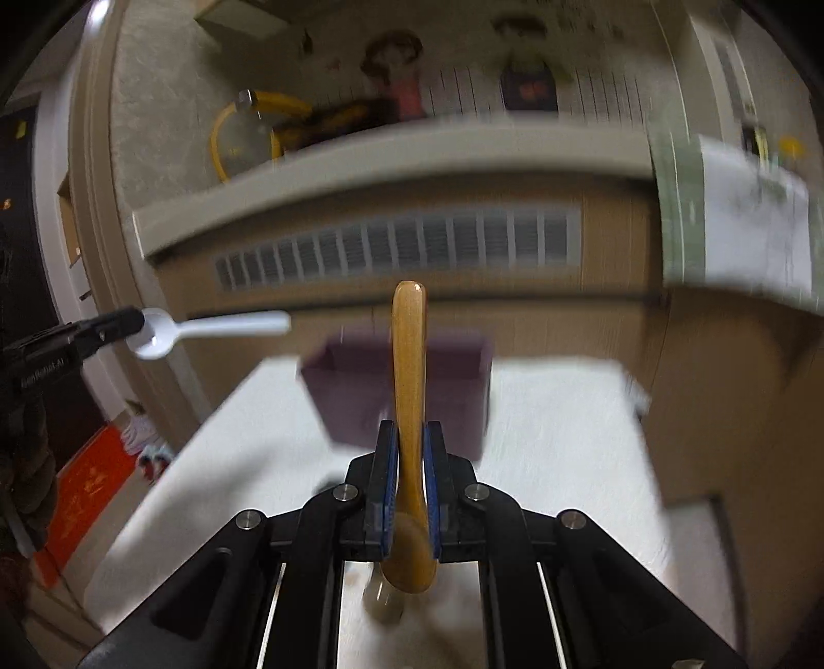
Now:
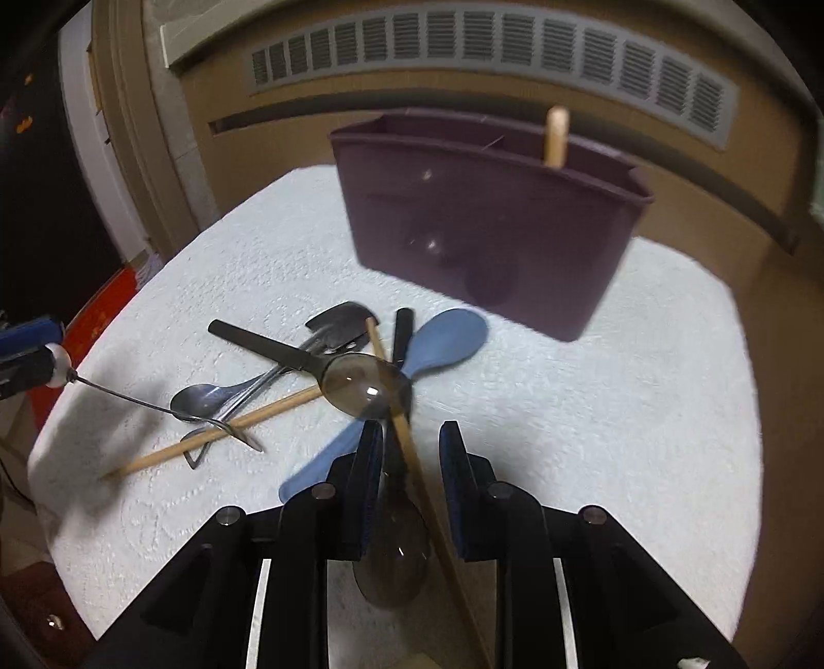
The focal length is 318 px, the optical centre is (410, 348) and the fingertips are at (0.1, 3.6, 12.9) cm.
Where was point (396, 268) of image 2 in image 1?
[359, 441]
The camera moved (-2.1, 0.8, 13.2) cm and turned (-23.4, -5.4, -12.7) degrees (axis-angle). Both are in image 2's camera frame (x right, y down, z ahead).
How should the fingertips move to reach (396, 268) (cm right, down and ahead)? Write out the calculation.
In image 1: (359, 441)
Lens distortion: too large to triangulate
Depth by eye ≈ 21.7 cm
Right of the camera = (x - centre x) · depth / focal length = (396 - 410) · 21.7 / 318 = -1.0 cm
Down from the camera = (y - centre y) · depth / focal length = (268 - 348) · 21.7 / 318 = -5.5 cm
From the fingertips = (right, down, depth) - fingertips = (-1.0, -5.5, 21.7) - (0.1, 3.6, 12.9) = (-1.1, -9.1, 8.8) cm
If I closed now, would that point be between the fingertips? no
